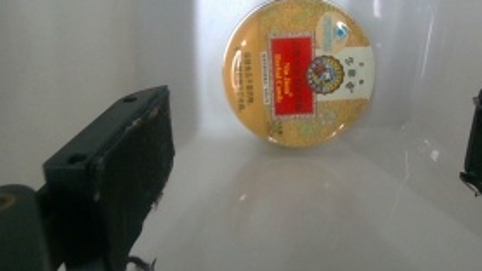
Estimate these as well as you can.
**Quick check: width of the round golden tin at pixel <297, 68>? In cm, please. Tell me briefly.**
Looks like 6.8 cm.

